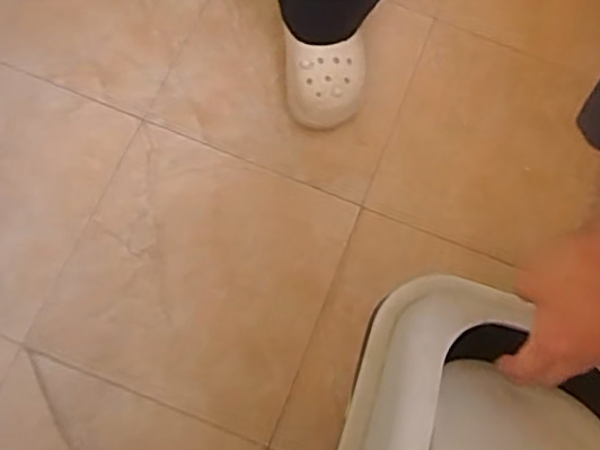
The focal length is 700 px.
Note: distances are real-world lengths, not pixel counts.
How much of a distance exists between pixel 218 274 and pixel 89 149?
0.233 m

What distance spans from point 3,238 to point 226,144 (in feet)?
0.941

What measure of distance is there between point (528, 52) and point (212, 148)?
456mm

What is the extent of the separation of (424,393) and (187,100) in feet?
1.880

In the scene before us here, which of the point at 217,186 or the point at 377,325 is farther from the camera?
the point at 217,186

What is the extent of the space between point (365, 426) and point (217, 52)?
1.896 feet

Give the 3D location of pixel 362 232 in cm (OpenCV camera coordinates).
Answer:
(7.9, 0.7, 87.5)

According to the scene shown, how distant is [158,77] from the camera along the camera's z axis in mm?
916

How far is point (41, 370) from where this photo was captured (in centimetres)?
81.8

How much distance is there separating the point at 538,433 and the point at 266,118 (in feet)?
1.799

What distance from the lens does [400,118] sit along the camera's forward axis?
925 mm

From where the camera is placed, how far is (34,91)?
91.4 centimetres

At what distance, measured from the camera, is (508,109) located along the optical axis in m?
0.931

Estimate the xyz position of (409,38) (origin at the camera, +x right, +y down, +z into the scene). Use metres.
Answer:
(0.157, -0.266, 0.966)

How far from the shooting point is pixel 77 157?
35.04 inches

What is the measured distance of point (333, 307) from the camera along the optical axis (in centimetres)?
85.0

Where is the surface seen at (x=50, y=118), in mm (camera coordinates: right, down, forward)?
(-320, -139, 904)

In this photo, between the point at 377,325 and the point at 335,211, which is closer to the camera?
the point at 377,325

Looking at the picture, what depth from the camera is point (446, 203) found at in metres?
0.891

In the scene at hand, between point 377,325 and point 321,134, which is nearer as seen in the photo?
point 377,325

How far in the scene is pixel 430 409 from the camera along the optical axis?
44.4 cm
